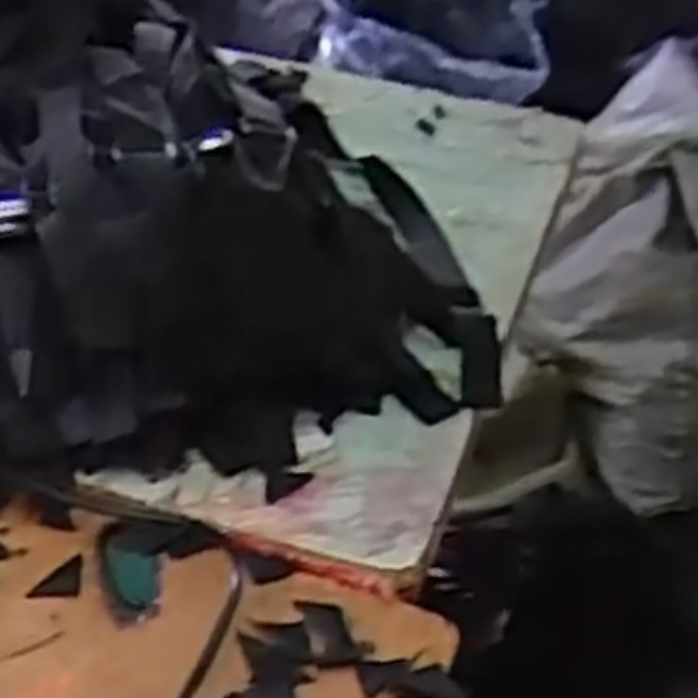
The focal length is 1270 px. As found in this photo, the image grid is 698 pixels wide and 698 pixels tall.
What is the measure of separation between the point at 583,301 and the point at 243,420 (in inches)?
39.25

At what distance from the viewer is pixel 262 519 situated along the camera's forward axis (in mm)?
633

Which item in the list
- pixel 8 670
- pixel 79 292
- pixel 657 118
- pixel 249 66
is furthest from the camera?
pixel 657 118

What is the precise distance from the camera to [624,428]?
1.625 metres

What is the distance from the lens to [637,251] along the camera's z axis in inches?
62.26

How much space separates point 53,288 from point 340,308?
0.560ft

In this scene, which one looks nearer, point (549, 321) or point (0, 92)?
point (0, 92)

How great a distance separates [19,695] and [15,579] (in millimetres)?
69

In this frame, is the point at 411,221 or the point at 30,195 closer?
the point at 30,195

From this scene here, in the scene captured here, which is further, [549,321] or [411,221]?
[549,321]

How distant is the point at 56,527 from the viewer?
63.0 cm

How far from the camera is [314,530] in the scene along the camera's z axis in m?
0.630

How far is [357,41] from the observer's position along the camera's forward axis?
1.566 meters

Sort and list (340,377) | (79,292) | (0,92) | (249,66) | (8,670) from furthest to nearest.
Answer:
1. (249,66)
2. (0,92)
3. (340,377)
4. (79,292)
5. (8,670)

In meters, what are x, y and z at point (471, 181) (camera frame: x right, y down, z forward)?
(0.085, -0.118, 0.929)

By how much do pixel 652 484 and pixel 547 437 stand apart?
14.8 cm

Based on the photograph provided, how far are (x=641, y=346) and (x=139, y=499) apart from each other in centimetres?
107.3

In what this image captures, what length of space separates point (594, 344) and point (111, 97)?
1012mm

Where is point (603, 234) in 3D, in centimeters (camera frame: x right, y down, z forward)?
(30.4, -13.6, 158.3)

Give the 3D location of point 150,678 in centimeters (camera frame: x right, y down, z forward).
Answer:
(-9.1, 15.1, 56.6)

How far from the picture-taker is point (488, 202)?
2.967 feet

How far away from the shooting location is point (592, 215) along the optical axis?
1.577m

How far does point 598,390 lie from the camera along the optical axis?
1.621 metres
